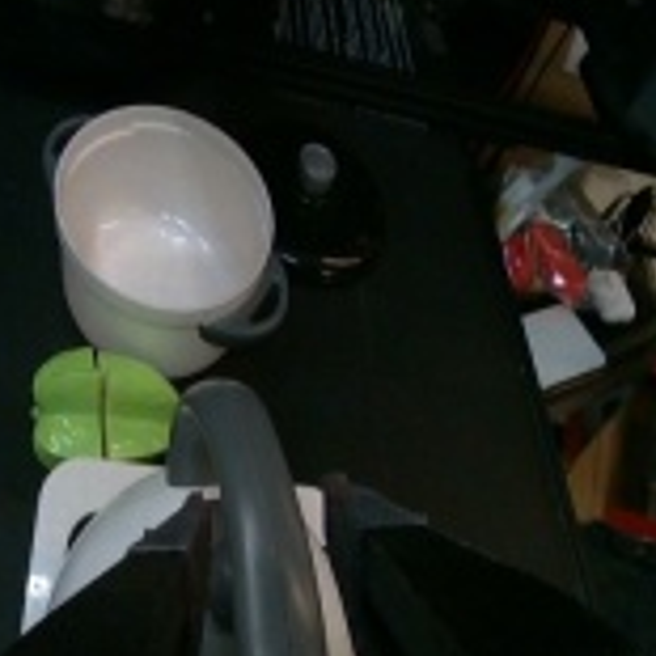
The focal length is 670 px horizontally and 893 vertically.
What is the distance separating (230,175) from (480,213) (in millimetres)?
232

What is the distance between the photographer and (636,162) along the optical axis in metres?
0.676

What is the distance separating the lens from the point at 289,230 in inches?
18.03

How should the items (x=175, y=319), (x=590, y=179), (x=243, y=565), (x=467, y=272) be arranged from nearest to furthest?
(x=243, y=565)
(x=175, y=319)
(x=467, y=272)
(x=590, y=179)

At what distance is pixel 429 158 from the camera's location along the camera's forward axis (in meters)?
0.572

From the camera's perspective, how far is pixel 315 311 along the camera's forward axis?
1.459 ft

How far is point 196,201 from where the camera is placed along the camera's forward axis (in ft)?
1.386

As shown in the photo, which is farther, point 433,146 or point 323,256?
point 433,146

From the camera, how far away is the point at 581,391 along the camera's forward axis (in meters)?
0.777

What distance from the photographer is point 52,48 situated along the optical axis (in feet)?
1.508

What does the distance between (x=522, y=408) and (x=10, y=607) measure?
0.331 meters

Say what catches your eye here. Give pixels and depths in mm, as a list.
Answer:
- white cup [154, 226]: 425 mm
- kettle lid [328, 179]: 474 mm

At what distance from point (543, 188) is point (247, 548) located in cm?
74.6

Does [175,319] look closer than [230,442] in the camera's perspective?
No

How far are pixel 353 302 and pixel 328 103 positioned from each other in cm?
16.8

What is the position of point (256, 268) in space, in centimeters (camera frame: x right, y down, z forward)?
(-4.2, -2.6, 38.9)

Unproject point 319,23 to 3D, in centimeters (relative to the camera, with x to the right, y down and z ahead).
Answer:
(-1.0, -22.1, 66.8)

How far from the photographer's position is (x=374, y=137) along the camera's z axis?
0.564 metres
